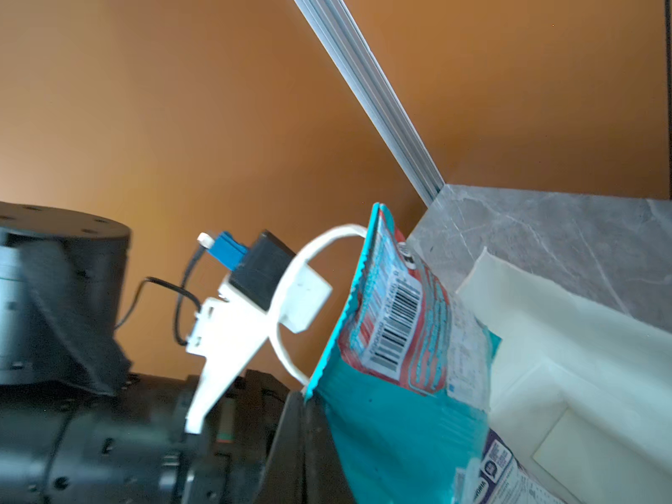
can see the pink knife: nope
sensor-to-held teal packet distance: 103 mm
